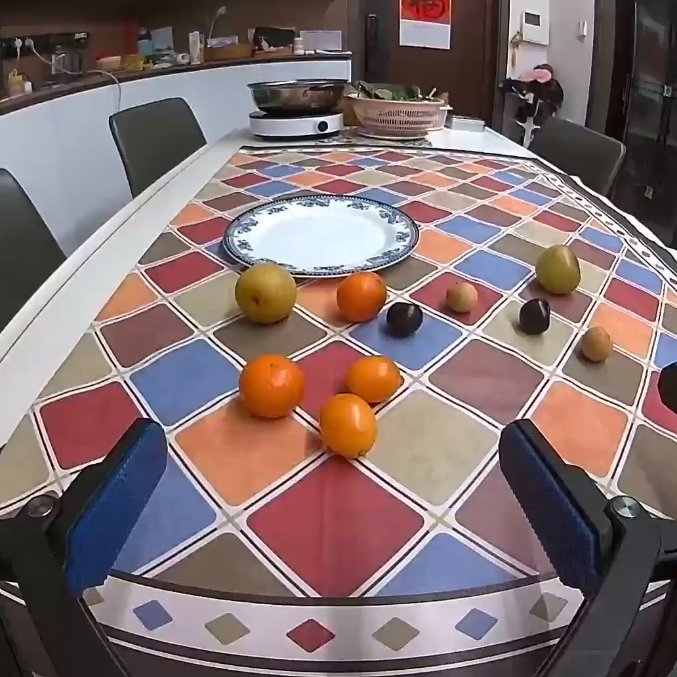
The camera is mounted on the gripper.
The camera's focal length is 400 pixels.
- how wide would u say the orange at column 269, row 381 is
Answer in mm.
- Approximately 39 millimetres.
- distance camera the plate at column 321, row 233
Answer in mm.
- Approximately 464 millimetres.
